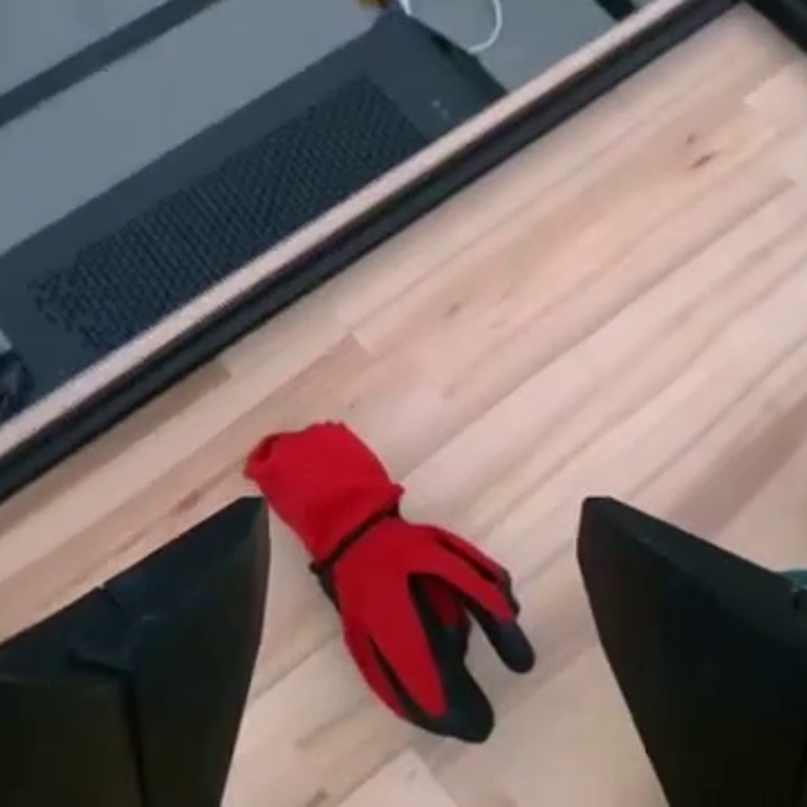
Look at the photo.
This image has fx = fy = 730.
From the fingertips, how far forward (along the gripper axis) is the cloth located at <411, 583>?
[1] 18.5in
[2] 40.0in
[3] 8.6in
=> 3
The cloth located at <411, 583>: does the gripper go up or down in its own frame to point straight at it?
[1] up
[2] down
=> 2
